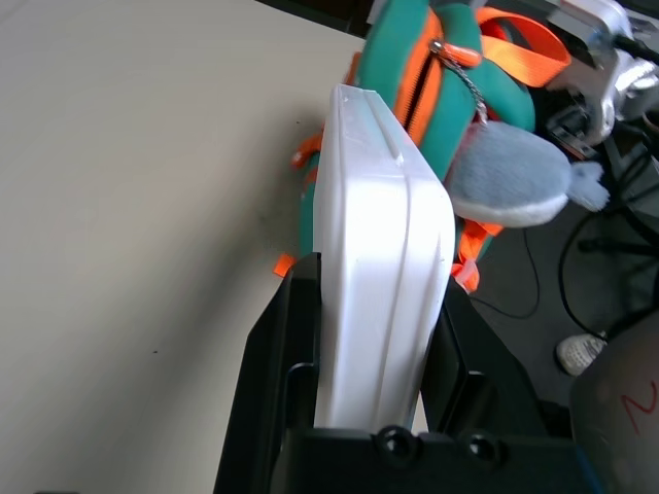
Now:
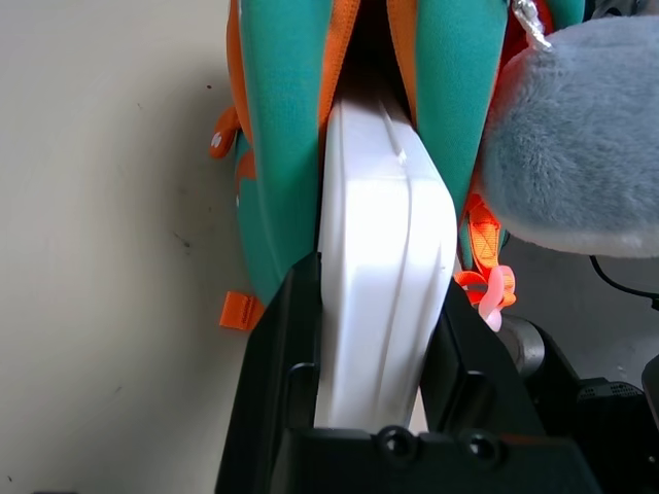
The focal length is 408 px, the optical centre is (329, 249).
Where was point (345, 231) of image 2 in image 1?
moved
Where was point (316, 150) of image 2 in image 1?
hidden
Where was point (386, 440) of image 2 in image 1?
on the gripper
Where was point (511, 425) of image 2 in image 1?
on the gripper
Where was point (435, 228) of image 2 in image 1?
moved
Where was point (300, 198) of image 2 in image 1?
hidden
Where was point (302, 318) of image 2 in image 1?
on the gripper
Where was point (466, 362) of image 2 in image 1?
on the gripper
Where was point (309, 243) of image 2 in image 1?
hidden
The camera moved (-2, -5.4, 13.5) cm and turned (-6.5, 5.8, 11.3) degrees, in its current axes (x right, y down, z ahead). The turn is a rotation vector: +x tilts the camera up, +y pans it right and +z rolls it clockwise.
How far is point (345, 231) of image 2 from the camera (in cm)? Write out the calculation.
Same point in image 1: it moved, so can't triangulate
Depth by eye ≈ 8.6 cm
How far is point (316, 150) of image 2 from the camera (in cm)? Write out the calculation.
Same point in image 1: hidden, so can't triangulate
Depth by eye ≈ 12.5 cm
